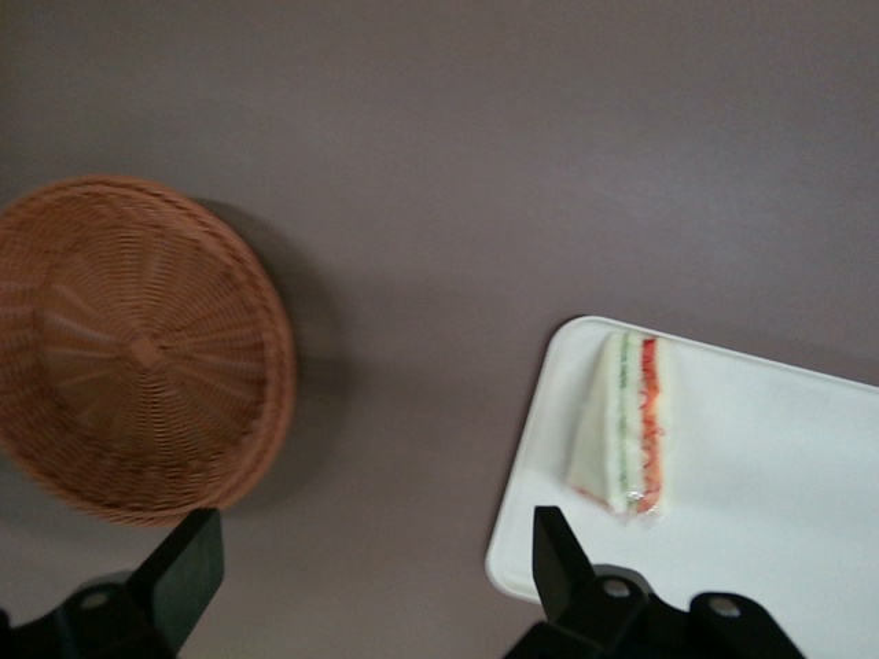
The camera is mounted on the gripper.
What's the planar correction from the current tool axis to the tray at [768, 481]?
It's 289 mm to the right and 116 mm down in the gripper's frame.
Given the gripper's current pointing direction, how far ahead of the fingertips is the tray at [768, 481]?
The tray at [768, 481]: 267 mm.
